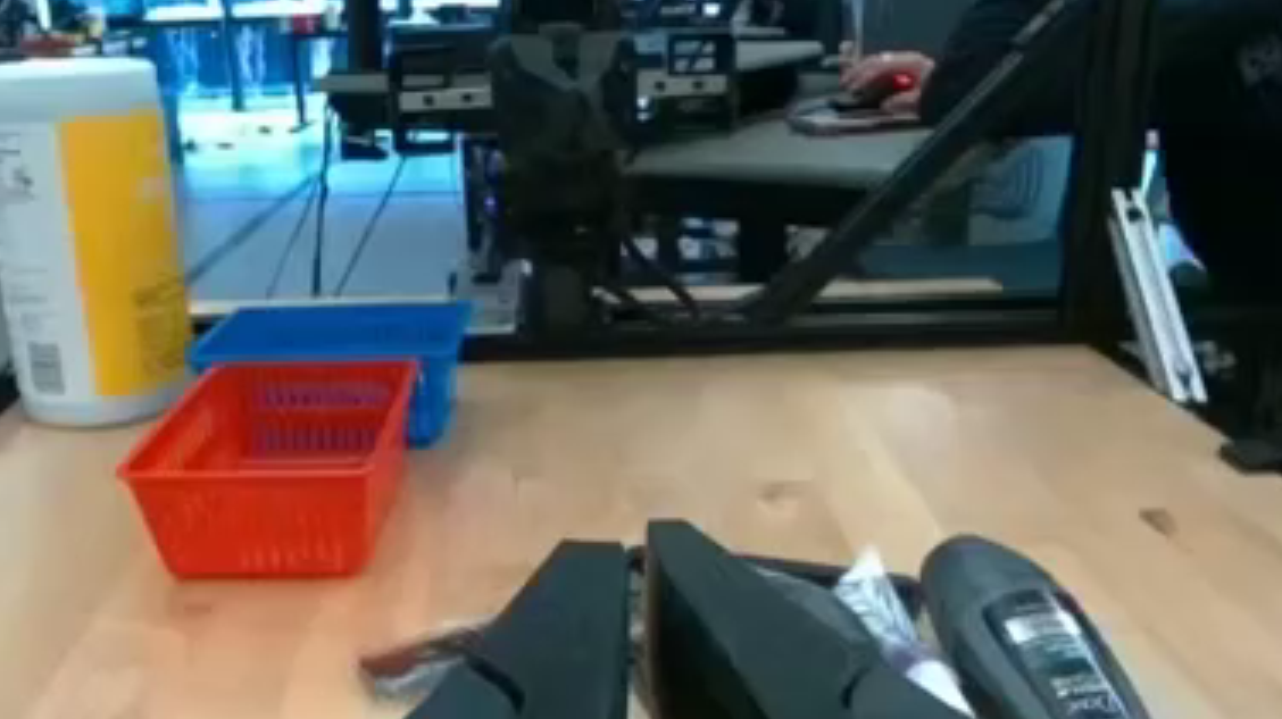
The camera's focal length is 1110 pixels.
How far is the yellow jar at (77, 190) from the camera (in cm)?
65.2
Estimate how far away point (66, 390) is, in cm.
66.8
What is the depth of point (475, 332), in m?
0.772
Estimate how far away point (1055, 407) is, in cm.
64.1
